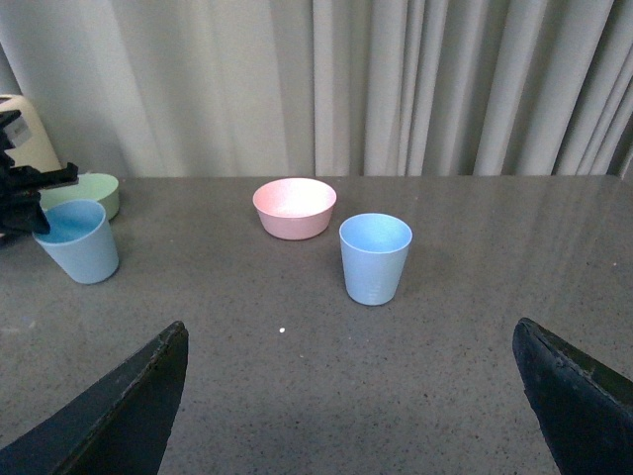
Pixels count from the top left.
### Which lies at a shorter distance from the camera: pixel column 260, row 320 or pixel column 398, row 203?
pixel column 260, row 320

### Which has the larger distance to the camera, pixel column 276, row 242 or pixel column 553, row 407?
pixel column 276, row 242

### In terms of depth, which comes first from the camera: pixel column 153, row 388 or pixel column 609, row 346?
pixel column 153, row 388

